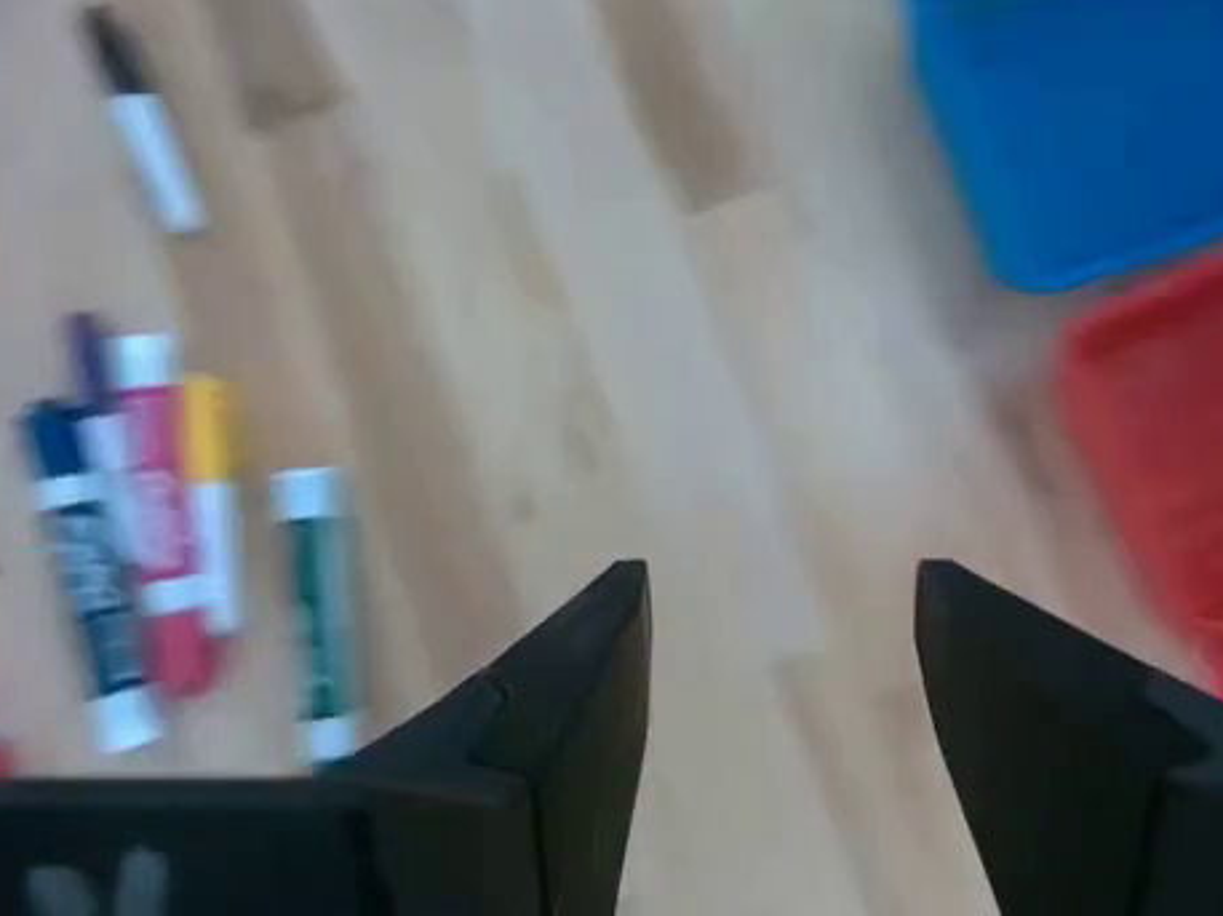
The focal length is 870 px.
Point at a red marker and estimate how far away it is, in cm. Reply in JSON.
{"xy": [148, 372], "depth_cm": 28.5}
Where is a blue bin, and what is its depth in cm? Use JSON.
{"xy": [1173, 92], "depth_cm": 28.6}
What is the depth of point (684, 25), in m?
0.300
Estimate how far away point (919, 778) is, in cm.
27.7
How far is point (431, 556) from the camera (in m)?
0.291
